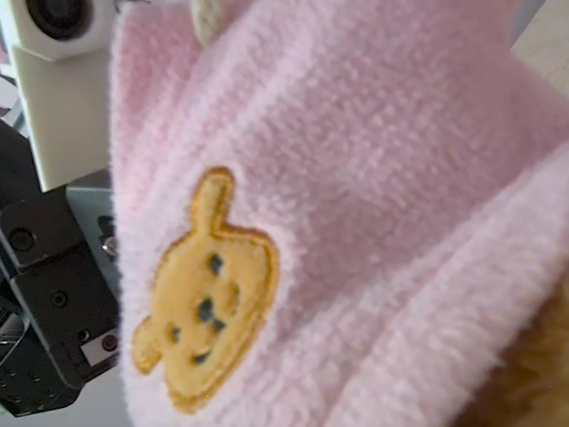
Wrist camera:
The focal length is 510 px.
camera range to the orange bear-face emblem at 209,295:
9.1 cm
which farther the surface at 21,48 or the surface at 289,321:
the surface at 21,48
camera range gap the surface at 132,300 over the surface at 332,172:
2.5 cm
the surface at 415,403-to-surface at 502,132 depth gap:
2.3 cm
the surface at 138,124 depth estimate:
11.7 cm
